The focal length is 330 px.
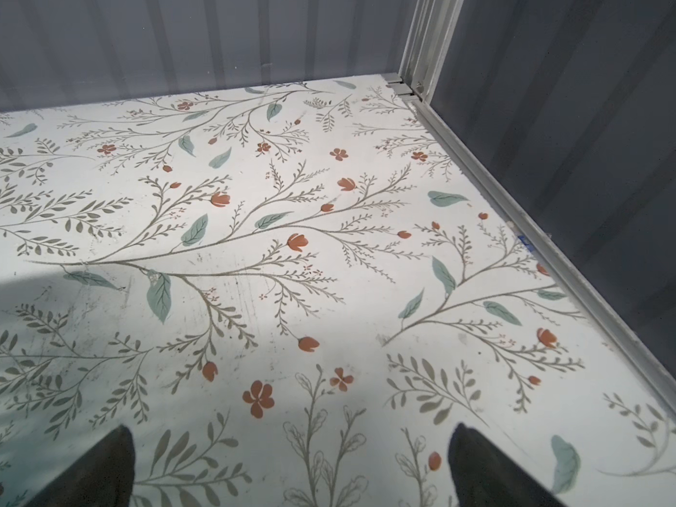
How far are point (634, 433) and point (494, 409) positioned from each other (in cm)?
7.1

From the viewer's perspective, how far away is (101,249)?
208 mm

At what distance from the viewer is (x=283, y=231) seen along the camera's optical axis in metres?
0.237

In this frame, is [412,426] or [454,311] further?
[454,311]

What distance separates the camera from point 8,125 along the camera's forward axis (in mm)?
284

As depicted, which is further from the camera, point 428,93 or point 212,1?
point 428,93

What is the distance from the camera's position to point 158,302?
0.189 meters

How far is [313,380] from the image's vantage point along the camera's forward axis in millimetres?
173

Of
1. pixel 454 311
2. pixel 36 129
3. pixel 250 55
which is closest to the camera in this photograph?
pixel 454 311

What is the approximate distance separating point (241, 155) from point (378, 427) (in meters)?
0.235

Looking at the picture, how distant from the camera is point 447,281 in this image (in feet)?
0.757

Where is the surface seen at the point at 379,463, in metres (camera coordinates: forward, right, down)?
(0.155, 0.018, 0.093)

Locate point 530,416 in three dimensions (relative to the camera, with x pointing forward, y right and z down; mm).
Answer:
(184, 99, 81)

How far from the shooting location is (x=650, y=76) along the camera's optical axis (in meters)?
0.242

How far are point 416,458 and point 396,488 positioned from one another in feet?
0.054

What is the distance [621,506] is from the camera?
0.541 ft

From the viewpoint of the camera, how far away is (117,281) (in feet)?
0.637

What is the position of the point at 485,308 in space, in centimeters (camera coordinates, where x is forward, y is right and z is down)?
(22.2, 9.3, 3.3)

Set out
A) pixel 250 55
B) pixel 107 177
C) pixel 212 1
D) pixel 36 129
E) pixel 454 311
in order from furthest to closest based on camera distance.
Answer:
pixel 250 55
pixel 212 1
pixel 36 129
pixel 107 177
pixel 454 311

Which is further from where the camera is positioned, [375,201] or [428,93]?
[428,93]

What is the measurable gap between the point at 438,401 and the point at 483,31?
362 millimetres

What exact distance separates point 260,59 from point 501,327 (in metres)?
0.383

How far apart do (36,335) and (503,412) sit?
26.4cm
